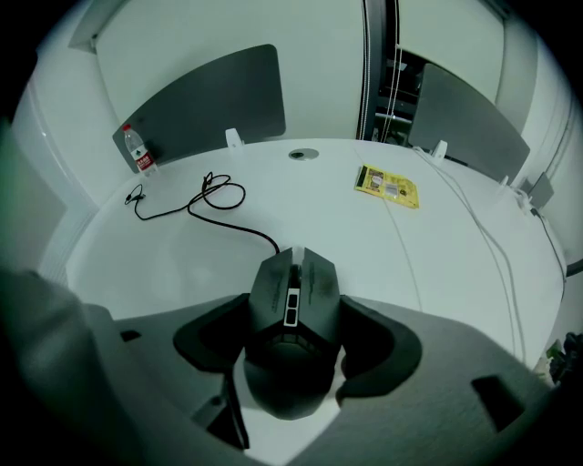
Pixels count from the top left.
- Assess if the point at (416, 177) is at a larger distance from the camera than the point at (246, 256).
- yep
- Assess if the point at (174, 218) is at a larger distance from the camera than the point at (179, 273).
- yep
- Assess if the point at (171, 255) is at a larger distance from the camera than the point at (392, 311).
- yep
